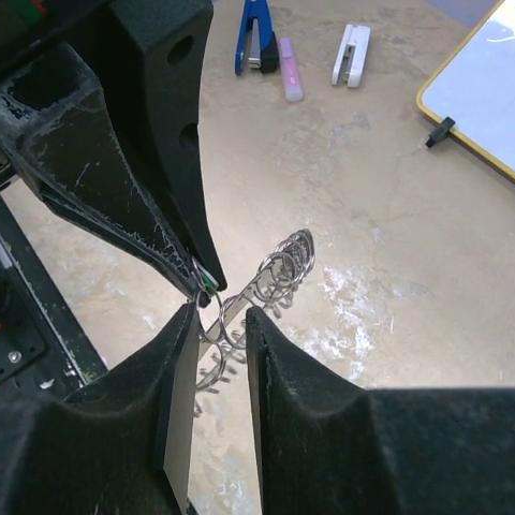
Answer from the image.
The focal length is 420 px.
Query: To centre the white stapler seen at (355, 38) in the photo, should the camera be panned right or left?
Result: right
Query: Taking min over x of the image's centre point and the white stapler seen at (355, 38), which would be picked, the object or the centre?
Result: the centre
